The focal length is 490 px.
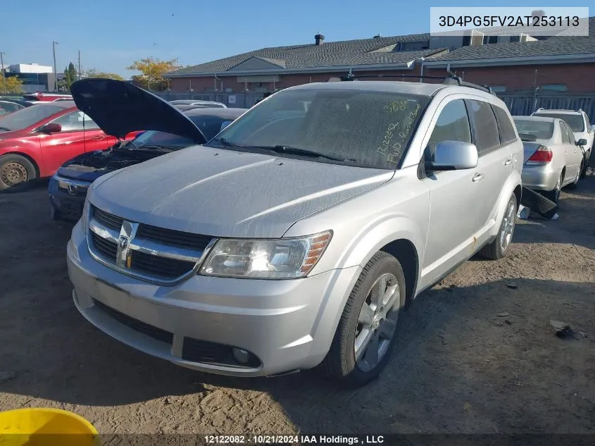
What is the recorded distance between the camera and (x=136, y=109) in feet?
18.4

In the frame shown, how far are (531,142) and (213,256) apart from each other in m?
7.24

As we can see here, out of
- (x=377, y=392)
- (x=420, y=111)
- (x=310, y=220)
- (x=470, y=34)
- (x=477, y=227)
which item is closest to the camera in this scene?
(x=310, y=220)

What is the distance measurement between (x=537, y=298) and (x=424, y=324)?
136 centimetres

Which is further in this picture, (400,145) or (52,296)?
(52,296)

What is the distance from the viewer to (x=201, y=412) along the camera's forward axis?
2.75 m

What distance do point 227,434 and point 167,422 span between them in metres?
0.34

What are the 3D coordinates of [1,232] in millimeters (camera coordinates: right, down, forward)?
(-3500, 117, 5844)

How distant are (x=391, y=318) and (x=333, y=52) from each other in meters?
31.0

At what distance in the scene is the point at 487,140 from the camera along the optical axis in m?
4.53

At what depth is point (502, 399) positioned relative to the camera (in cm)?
300

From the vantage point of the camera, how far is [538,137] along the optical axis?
8469 millimetres

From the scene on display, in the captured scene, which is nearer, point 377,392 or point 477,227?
point 377,392

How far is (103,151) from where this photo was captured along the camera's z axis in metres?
6.48

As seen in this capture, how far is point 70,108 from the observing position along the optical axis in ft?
28.5

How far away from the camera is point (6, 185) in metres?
8.05

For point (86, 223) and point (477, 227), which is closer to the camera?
point (86, 223)

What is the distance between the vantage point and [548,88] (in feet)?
71.6

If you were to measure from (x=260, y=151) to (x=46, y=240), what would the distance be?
3.31 m

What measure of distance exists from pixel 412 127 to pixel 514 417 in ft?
6.40

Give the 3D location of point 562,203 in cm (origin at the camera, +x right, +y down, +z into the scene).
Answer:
(491, -36, 912)

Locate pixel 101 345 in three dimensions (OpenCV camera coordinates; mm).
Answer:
(-1333, 835, 3363)

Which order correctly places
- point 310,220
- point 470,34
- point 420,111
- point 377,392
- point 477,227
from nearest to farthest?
1. point 310,220
2. point 377,392
3. point 420,111
4. point 477,227
5. point 470,34
